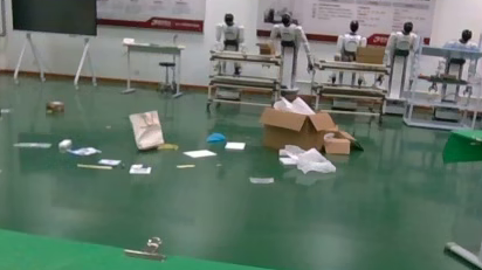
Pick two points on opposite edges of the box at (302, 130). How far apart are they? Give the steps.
Real span ~ 57.5 cm
Opposite edges: (265, 127), (325, 133)
Span in pixels = sqrt((325 - 265)**2 + (133 - 127)**2) = 60 px
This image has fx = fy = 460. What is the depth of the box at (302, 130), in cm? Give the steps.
Distance from the camera = focal length * real span / span in pixels = 460 * 57.5 / 60 = 440.8 cm
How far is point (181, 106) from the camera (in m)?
5.85
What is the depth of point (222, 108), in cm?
597.8
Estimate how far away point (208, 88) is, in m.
6.40
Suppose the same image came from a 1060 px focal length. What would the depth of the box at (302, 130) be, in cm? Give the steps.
Distance from the camera = focal length * real span / span in pixels = 1060 * 57.5 / 60 = 1015.8 cm
